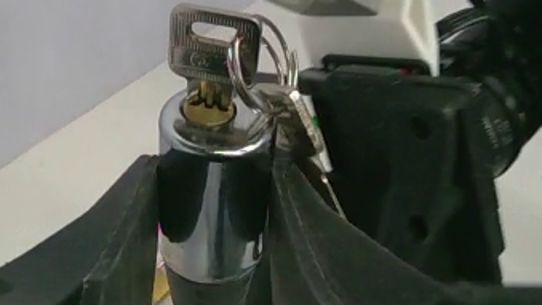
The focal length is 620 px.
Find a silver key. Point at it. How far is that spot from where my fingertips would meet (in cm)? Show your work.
Where the fingertips would meet: pixel (212, 169), depth ≈ 14.9 cm
Silver key: pixel (197, 58), depth ≈ 12.2 cm
Forward = object depth - fingertip depth = 12.2 - 14.9 = -2.7 cm
Right of the fingertips ≈ -0.2 cm
Down from the fingertips ≈ -2.5 cm
Straight-line distance = √(forward² + right² + down²) = √((-2.7)² + (-0.2)² + (-2.5)²) = 3.7 cm
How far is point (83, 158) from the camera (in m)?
0.665
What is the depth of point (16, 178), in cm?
65.0
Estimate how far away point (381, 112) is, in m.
0.215
